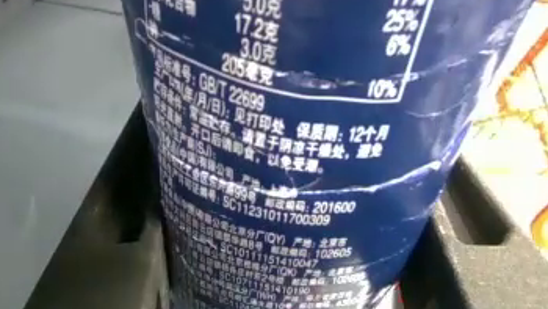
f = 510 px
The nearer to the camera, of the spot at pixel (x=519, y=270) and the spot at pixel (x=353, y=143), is the spot at pixel (x=353, y=143).
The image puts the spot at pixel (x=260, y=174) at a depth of 6.6 centimeters.
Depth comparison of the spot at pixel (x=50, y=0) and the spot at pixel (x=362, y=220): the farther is the spot at pixel (x=50, y=0).
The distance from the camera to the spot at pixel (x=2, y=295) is 20.8 centimeters.
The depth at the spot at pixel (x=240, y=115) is 6.0 centimeters.
